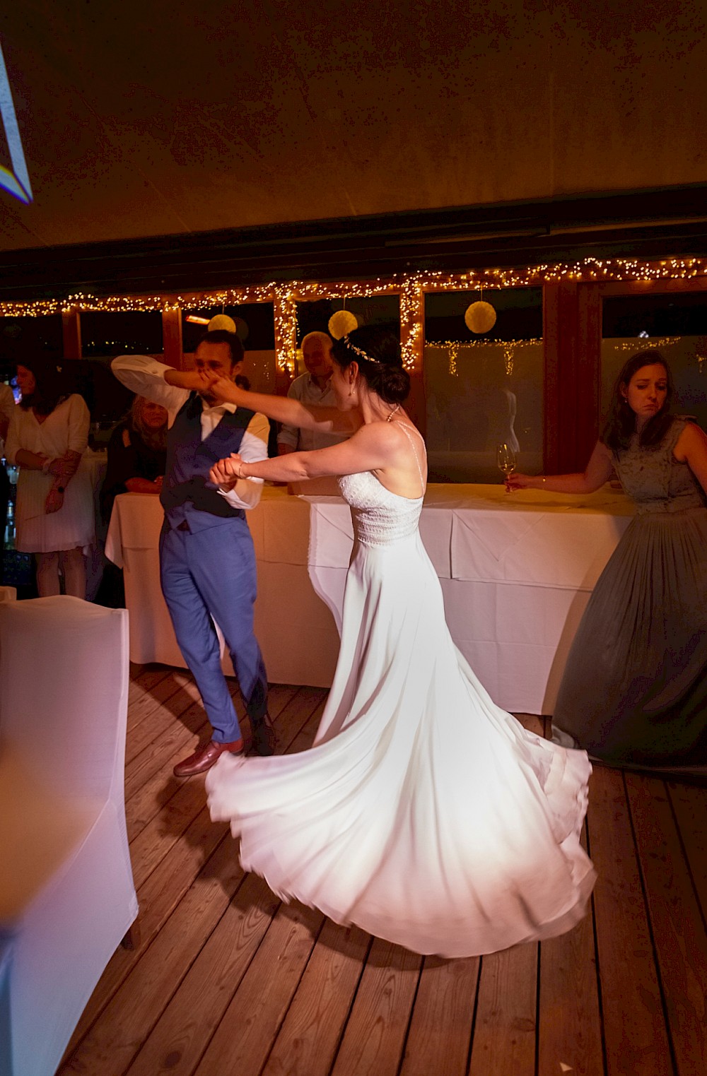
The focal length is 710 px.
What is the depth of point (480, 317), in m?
4.852
